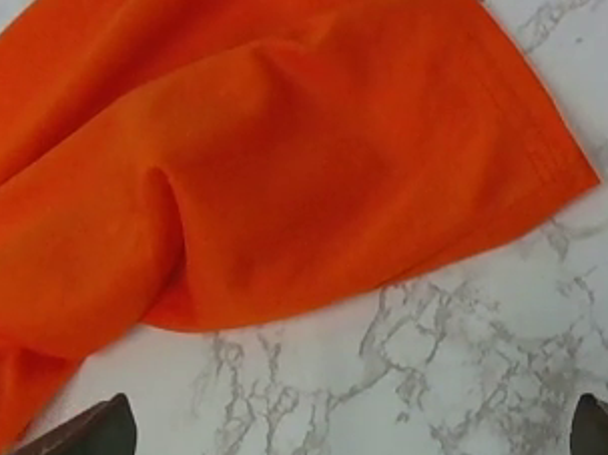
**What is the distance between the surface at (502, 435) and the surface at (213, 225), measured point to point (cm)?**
11.3 cm or so.

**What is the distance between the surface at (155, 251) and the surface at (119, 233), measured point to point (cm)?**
1.9 cm or so.

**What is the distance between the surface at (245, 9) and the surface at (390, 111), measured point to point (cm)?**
8.9 cm or so.

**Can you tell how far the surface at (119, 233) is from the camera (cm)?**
Estimated at 28.7 cm.

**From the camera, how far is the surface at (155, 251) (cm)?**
27.6 cm.

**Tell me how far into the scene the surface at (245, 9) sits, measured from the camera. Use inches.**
I'd say 12.8 in.

